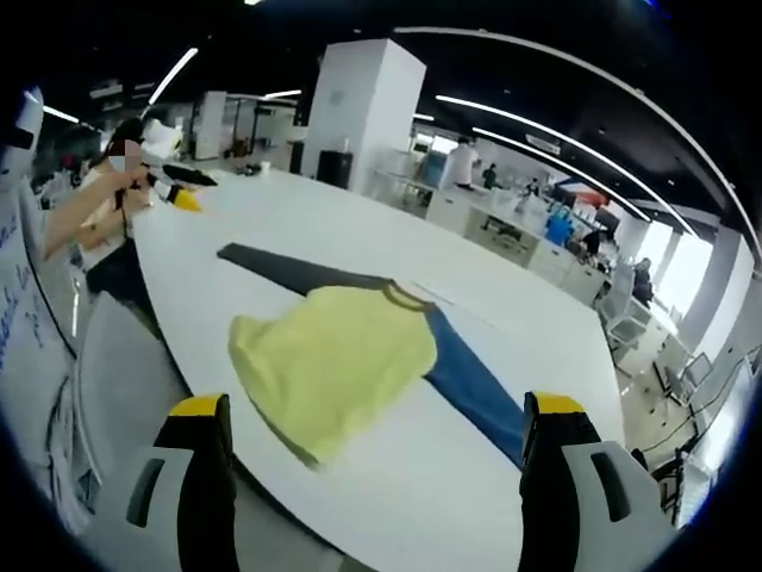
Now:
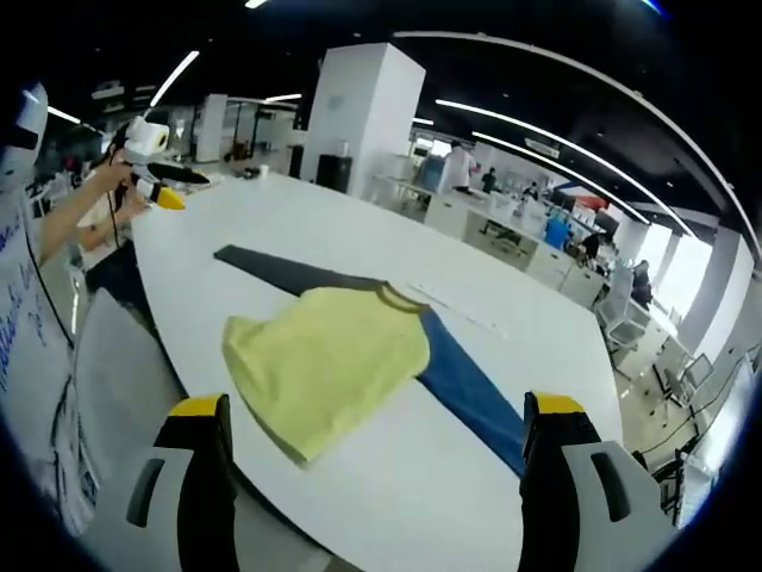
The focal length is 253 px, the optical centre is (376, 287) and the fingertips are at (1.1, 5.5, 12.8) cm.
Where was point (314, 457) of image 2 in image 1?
[326, 459]
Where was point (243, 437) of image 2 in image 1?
[253, 440]
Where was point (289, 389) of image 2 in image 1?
[299, 390]
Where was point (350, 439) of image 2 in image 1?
[360, 439]
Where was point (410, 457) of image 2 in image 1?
[420, 456]
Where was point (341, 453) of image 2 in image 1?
[352, 454]
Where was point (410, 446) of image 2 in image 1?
[420, 446]
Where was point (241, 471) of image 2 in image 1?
[249, 472]
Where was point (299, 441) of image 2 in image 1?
[310, 443]
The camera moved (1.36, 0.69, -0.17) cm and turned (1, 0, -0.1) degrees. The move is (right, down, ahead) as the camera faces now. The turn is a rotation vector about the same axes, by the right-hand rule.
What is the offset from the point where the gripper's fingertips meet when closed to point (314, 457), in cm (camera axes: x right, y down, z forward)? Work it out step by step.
Same point in image 1: (326, 459)
Lens distortion: too large to triangulate
Depth ≈ 25.8 cm
Right of the camera ≈ -7.7 cm
Down from the camera ≈ 21.5 cm
From the fingertips = (right, down, depth) - fingertips = (-7.7, 21.5, 25.8) - (1.1, 5.5, 12.8) = (-8.8, 16.0, 13.0) cm
If I closed now, would that point be between the fingertips? no
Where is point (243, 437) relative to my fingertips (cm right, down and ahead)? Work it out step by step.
Same point in image 1: (253, 440)
Lens distortion: too large to triangulate
Depth ≈ 25.2 cm
Right of the camera ≈ -17.3 cm
Down from the camera ≈ 19.6 cm
From the fingertips = (right, down, depth) - fingertips = (-17.3, 19.6, 25.2) - (1.1, 5.5, 12.8) = (-18.4, 14.1, 12.4) cm
If I closed now, would that point be between the fingertips? no
